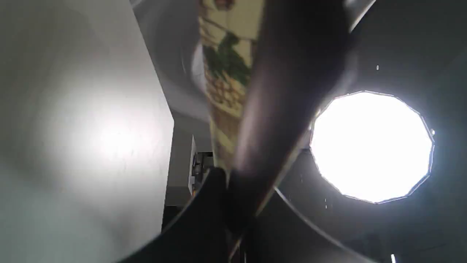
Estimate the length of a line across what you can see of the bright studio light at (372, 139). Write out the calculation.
True span ≈ 85.3 cm
Endpoints: (361, 199), (382, 94)
Apparent span = sqrt((382 - 361)^2 + (199 - 94)^2) = 107 px
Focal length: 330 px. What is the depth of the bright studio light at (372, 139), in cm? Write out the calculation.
Distance from the camera = focal length * true span / apparent span = 330 * 85.3 / 107 = 263.1 cm
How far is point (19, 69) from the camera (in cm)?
22.0
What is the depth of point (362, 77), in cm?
391.2
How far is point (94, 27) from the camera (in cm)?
33.7
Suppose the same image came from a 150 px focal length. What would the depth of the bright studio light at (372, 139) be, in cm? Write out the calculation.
Distance from the camera = focal length * true span / apparent span = 150 * 85.3 / 107 = 119.6 cm
